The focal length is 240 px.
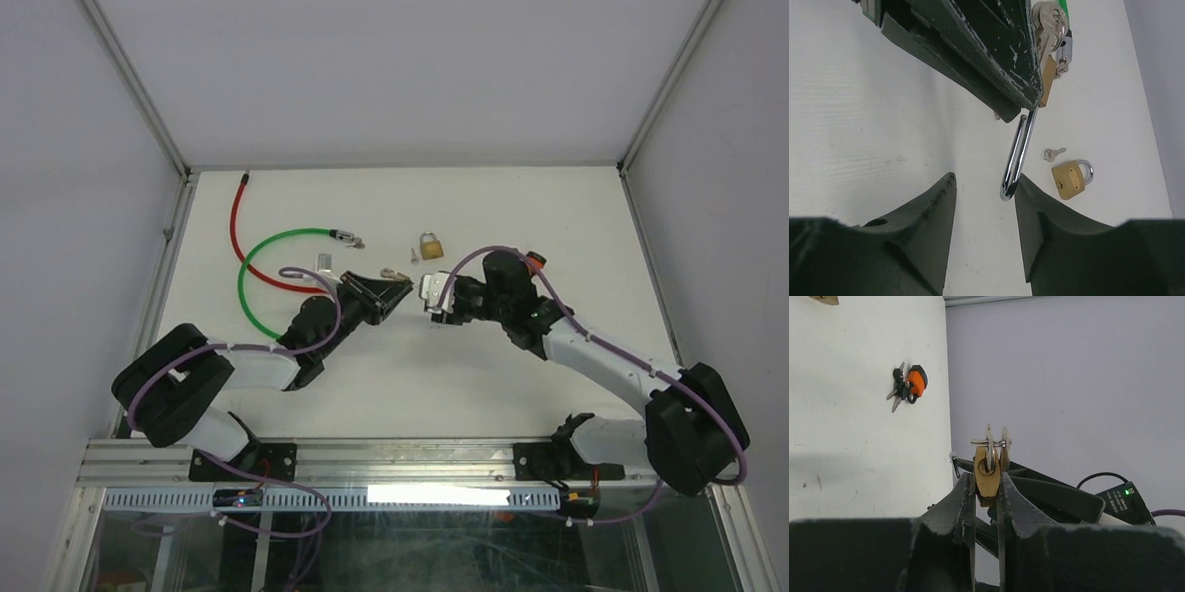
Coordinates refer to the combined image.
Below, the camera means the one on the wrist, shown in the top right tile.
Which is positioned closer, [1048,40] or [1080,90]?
[1048,40]

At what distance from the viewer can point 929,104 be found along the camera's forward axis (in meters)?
0.28

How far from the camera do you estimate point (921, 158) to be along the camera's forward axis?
264 mm

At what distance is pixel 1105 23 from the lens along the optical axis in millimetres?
477

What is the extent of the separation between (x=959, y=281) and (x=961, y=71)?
0.763 feet

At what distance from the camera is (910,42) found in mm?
116

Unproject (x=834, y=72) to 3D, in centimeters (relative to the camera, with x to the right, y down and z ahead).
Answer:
(-15.3, -7.8, 23.8)

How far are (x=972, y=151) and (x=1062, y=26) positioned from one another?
0.630ft

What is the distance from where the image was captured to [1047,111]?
0.36m

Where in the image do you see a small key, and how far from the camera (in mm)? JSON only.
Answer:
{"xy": [1053, 153], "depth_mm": 353}

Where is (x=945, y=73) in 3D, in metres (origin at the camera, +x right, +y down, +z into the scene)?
(-0.022, -0.040, 0.126)

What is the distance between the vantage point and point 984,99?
12.6 cm

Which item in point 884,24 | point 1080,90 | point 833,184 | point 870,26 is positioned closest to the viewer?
point 884,24

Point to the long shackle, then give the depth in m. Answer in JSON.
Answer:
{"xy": [1019, 151], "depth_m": 0.131}

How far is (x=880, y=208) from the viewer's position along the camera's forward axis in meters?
0.24

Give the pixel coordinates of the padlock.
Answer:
(1045, 86)

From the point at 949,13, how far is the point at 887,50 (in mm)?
215

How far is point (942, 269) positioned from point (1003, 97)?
0.09 m

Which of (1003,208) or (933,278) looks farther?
(1003,208)

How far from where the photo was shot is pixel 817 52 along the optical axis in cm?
23.4
